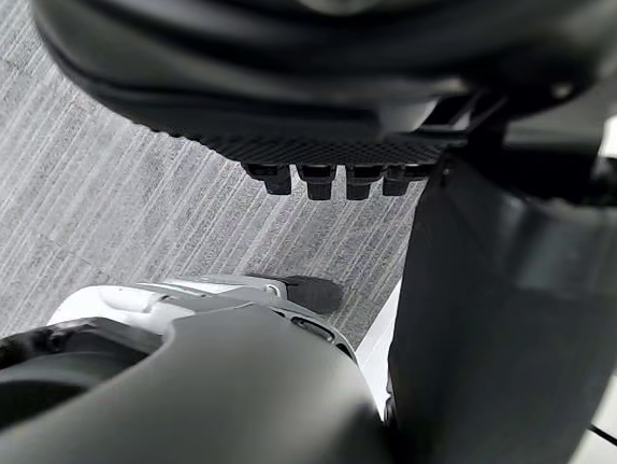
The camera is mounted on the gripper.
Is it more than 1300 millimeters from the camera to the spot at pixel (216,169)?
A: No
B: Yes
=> A: No
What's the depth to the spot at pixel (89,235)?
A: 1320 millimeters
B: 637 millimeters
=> B: 637 millimeters
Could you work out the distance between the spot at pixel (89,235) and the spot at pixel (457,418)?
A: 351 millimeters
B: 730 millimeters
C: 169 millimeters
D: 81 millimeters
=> B: 730 millimeters
